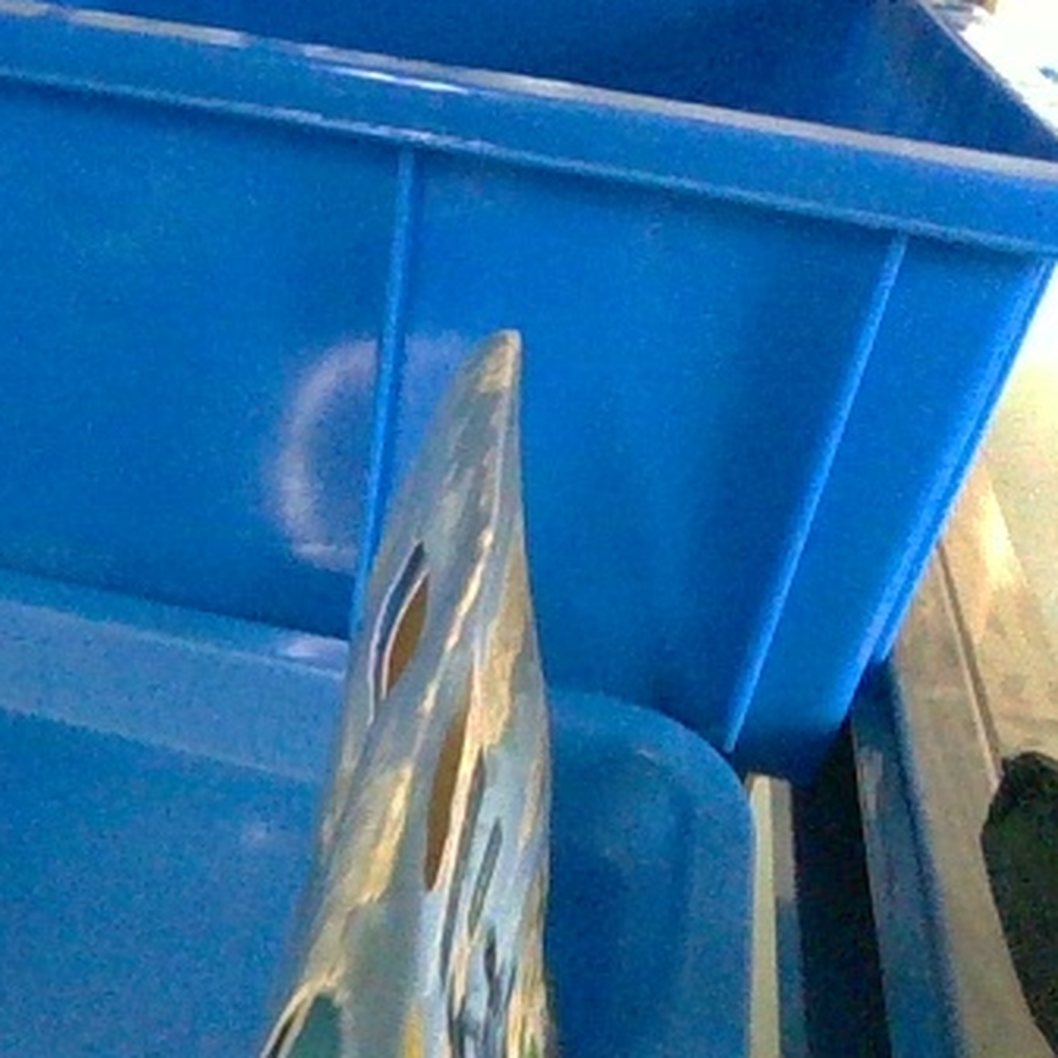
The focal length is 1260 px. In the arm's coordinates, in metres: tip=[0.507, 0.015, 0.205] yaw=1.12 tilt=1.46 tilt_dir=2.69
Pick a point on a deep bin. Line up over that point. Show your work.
Deep bin: pixel (742, 174)
Going straight down, the gripper lands at: (461, 962)
Error right in the image ~ 0.061 m
Error up in the image ~ 0.161 m
Image right, in the arm's axes = (cos(yaw), sin(yaw)) = (cos(1.12), sin(1.12)) = (0.436, 0.900)
Image up, in the arm's axes = (-sin(yaw), cos(yaw)) = (-0.900, 0.436)
Move = error right * image right + error up * image up = 0.061 * (0.436, 0.900) + 0.161 * (-0.900, 0.436) = (-0.118, 0.125) m
Target = tip + move = (0.507, 0.015) + (-0.118, 0.125) = (0.389, 0.140) m
Length of the move = sqrt((-0.118)**2 + 0.125**2) = 0.172 m
Lined up already (within 0.02 m)? 0.172 >= 0.02, so no
